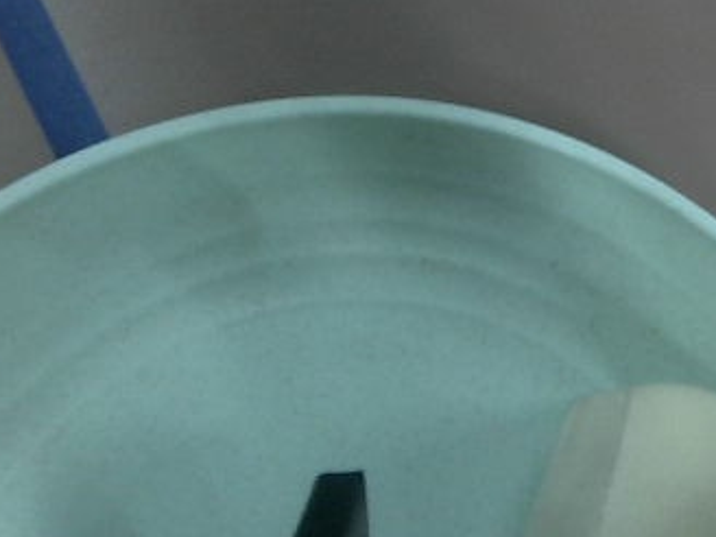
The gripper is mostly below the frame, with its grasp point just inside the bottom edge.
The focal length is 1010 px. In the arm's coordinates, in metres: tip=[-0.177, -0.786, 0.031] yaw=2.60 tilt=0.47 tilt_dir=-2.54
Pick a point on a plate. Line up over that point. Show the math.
Plate: pixel (64, 426)
Going straight down, the gripper lands at: (572, 518)
Offset right in the picture ~ -0.081 m
Offset up in the picture ~ 0.015 m
Picture right, in the arm's axes = (cos(yaw), sin(yaw)) = (cos(2.60), sin(2.60)) = (-0.857, 0.516)
Picture up, in the arm's axes = (-sin(yaw), cos(yaw)) = (-0.516, -0.857)
Move = offset right * picture right + offset up * picture up = -0.081 * (-0.857, 0.516) + 0.015 * (-0.516, -0.857) = (0.062, -0.055) m
Goal = tip + move = (-0.177, -0.786) + (0.062, -0.055) = (-0.115, -0.841) m
Length of the move = sqrt(0.062**2 + (-0.055)**2) = 0.083 m
Lined up before the move (within 0.02 m)? 0.083 >= 0.02, so no
